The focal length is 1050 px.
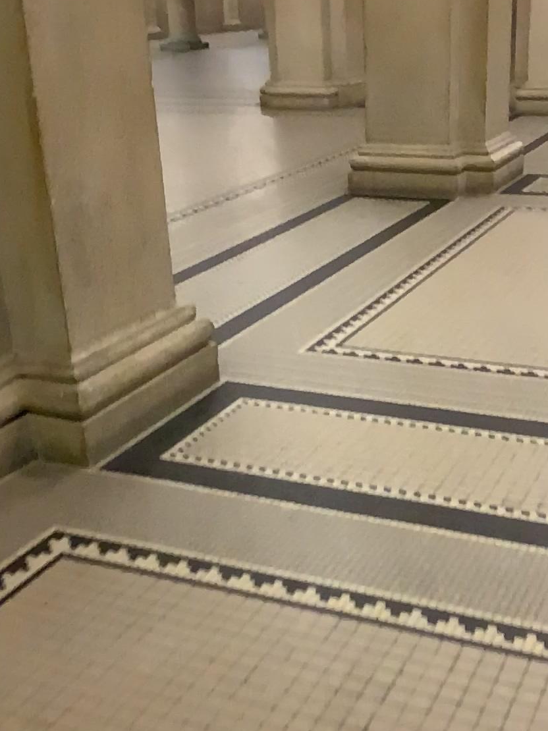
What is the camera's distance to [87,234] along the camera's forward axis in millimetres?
2912

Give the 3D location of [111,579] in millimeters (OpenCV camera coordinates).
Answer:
(-362, 481, 2370)

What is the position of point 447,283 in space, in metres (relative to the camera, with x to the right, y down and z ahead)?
(0.75, -0.35, 4.48)

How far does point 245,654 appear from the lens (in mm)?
2055

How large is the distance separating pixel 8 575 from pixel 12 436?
0.56 m

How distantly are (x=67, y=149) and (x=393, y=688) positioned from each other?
64.8 inches

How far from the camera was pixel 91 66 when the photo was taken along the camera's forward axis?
285 centimetres

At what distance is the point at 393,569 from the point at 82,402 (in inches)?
40.8

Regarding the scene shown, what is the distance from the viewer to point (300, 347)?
382 cm

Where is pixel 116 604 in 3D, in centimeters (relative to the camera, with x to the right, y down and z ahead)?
(-34, 51, 227)

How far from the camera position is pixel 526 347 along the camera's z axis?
3.69m

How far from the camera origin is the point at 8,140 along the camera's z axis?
9.18ft

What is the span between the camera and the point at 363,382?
11.3 feet

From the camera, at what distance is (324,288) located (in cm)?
450

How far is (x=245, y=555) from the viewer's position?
2.43 m
